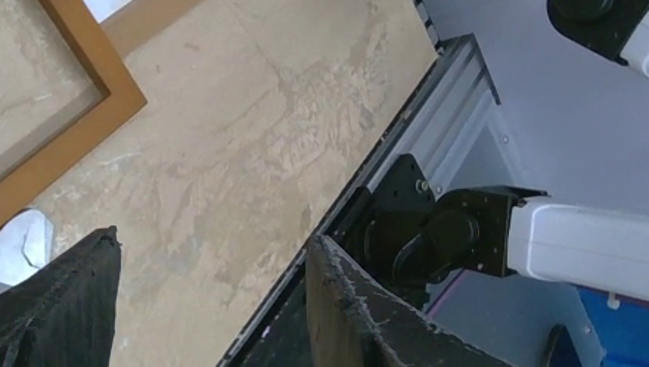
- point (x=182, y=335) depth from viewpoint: 17.3 in
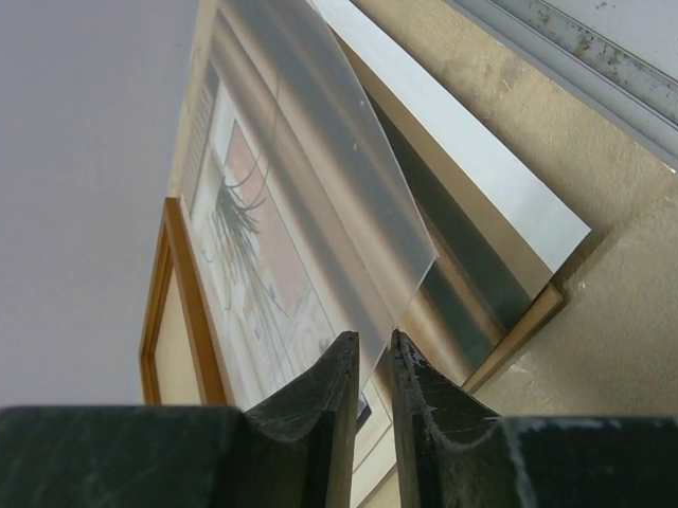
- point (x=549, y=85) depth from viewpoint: 5.3 in
